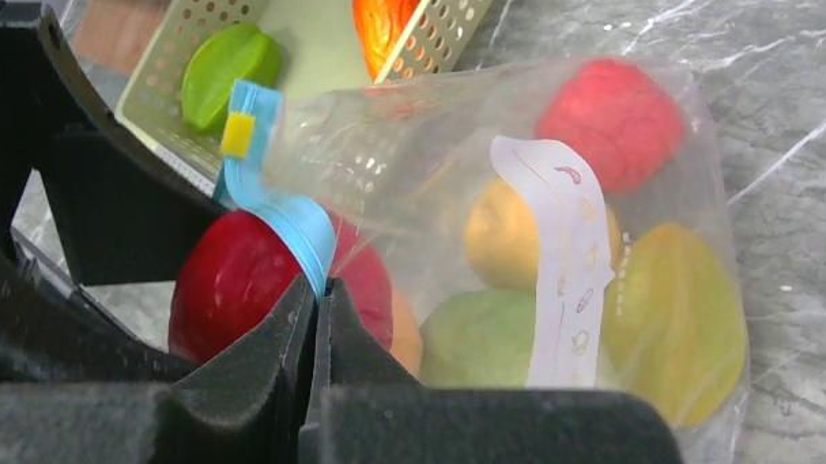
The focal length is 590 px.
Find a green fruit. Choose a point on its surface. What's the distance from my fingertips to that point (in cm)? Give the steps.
Where the fingertips would meet: pixel (319, 286), depth ~ 14.9 cm
Green fruit: pixel (237, 55), depth ~ 46.4 cm
Forward = object depth - fingertip depth = 46.4 - 14.9 = 31.5 cm
Right of the fingertips ~ -7.7 cm
Down from the fingertips ~ -14.2 cm
Total distance = sqrt(forward**2 + right**2 + down**2) = sqrt(31.5**2 + (-7.7)**2 + (-14.2)**2) = 35.4 cm
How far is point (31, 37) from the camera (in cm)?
16.1
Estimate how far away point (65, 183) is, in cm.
19.0
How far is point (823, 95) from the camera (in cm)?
30.5
